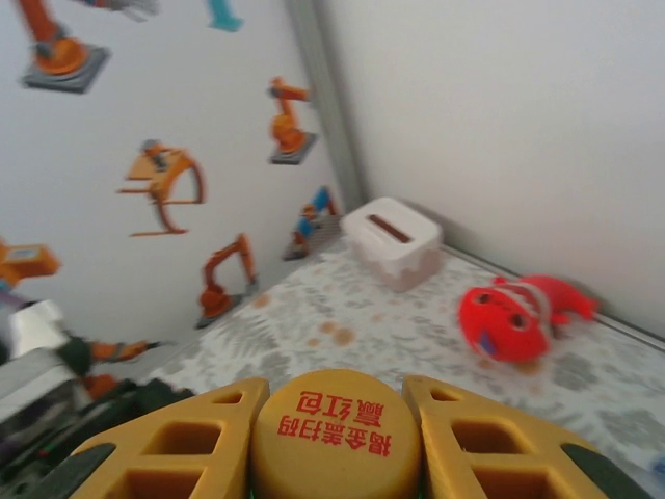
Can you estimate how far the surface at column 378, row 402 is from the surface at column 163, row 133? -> 740 millimetres
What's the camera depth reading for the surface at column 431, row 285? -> 761 millimetres
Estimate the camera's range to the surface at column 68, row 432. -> 217 millimetres
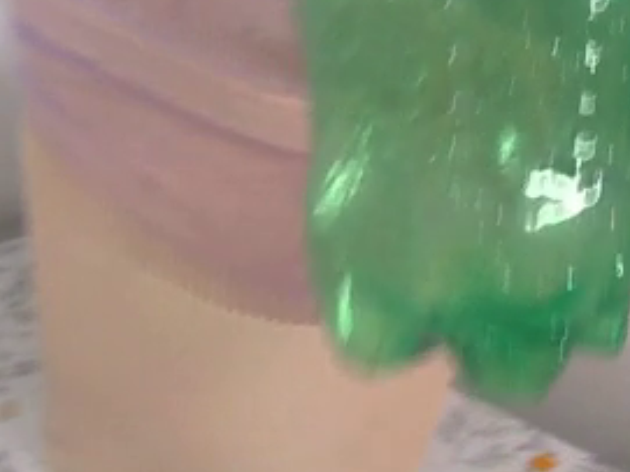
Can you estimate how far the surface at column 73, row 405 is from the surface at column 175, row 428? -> 91 millimetres
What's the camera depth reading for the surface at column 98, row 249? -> 452 millimetres
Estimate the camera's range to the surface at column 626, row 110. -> 125 millimetres
